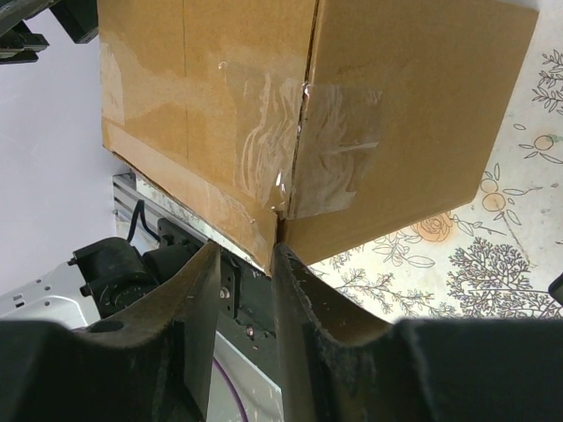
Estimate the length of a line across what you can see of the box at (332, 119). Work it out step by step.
Physical size ≈ 23.5 cm
Edge pixels: (102, 119), (501, 119)
Size in the image = 501 − 102 = 399 px
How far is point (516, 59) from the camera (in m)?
0.209
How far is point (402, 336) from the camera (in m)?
0.035
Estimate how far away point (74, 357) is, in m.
0.035
